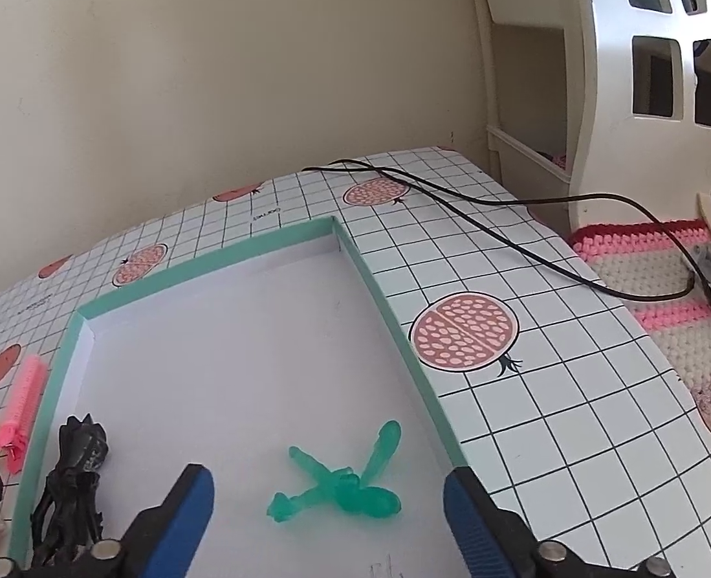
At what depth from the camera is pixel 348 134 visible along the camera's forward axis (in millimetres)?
505

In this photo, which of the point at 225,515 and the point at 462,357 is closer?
the point at 225,515

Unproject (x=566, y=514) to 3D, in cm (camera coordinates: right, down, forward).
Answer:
(9.2, 8.9, 13.1)

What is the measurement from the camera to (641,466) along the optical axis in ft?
0.45

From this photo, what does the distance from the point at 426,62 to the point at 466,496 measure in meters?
0.52

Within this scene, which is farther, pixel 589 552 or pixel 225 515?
pixel 225 515

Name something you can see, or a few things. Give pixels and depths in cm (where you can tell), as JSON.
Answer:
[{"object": "black cable", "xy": [480, 202]}, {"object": "translucent green figurine", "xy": [344, 487], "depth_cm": 14.9}, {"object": "shallow tray", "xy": [317, 339], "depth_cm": 23.1}]

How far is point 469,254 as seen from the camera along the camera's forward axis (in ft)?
0.93

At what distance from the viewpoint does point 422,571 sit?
0.399ft

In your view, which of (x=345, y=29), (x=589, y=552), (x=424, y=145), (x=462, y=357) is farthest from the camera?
(x=424, y=145)

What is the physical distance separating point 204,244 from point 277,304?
152mm

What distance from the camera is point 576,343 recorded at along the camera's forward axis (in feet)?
0.67

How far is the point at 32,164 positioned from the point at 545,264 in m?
0.63

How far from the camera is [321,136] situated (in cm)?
50.0

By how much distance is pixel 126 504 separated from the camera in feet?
0.52

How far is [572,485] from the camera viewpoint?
0.460 ft

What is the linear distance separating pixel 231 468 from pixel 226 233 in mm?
259

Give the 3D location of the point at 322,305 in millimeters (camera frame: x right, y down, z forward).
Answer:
(-21, 11, 254)
